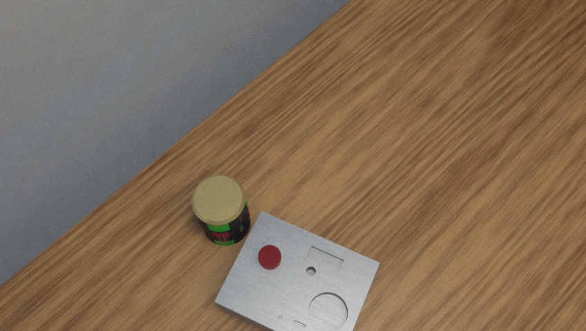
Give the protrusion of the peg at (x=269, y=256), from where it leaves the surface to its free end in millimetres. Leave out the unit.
13
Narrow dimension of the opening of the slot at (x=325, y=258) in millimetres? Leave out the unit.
19
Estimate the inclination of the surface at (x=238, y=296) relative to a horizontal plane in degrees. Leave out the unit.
0
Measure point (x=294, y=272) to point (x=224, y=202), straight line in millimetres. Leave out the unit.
136
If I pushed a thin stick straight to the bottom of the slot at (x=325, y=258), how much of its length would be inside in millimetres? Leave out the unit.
7
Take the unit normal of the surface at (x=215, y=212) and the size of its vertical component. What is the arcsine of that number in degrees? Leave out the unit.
90
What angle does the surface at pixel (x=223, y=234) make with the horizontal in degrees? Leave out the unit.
90
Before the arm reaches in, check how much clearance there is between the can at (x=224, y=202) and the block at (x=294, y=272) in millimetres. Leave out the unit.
13
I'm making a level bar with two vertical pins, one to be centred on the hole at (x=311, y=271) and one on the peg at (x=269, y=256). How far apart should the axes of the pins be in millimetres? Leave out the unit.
59
